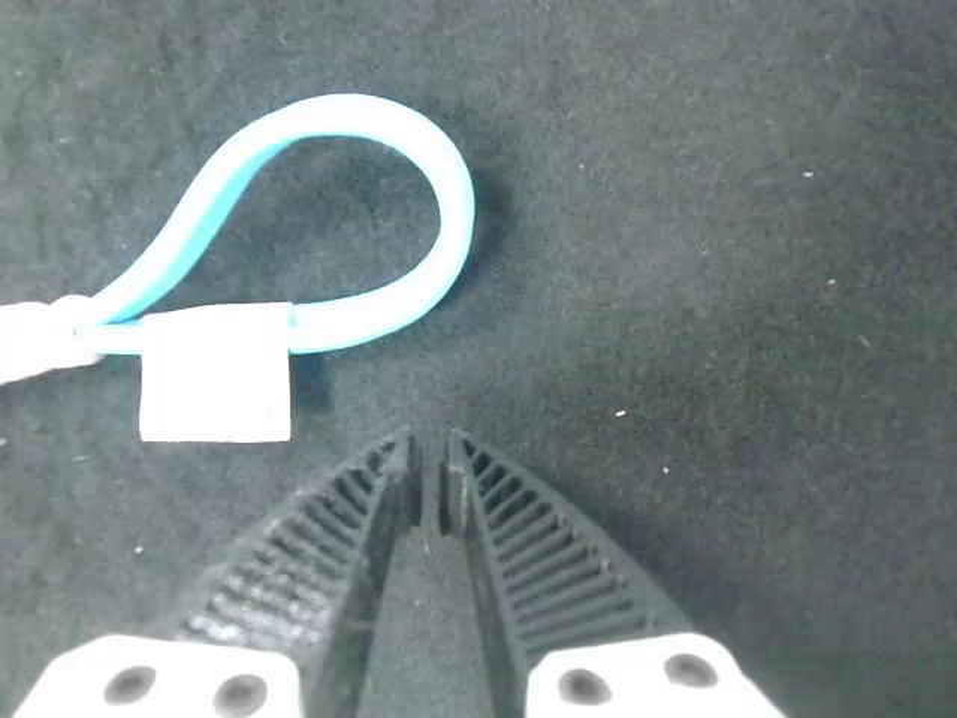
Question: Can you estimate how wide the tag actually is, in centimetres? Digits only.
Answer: 2.9

